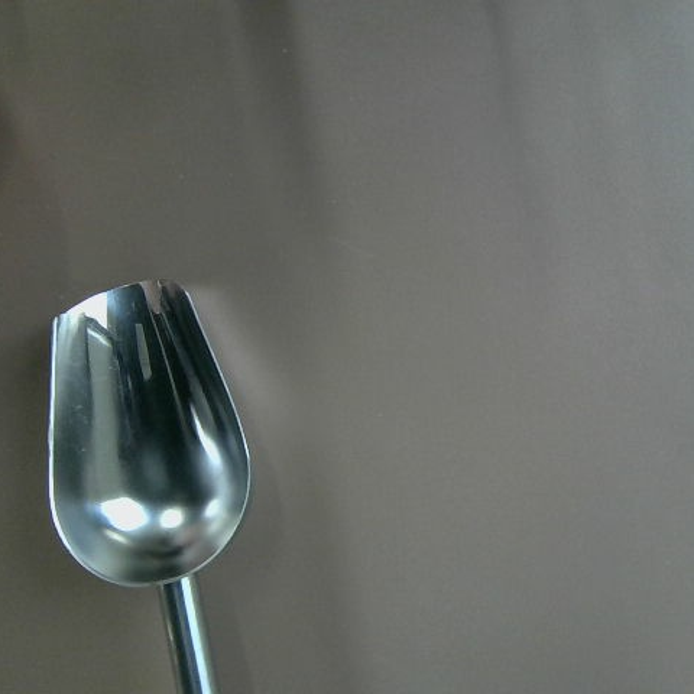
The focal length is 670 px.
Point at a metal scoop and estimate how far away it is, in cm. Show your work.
Position in the image: (149, 476)
Edges: (49, 487), (249, 487)
Span in pixels = 249 - 49 = 200 px
True span ≈ 9.6 cm
Distance = focal length × true span / span in pixels = 670 × 9.6 / 200 = 32.2 cm
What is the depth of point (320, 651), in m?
0.362
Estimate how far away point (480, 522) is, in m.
0.358
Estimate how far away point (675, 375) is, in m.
0.353
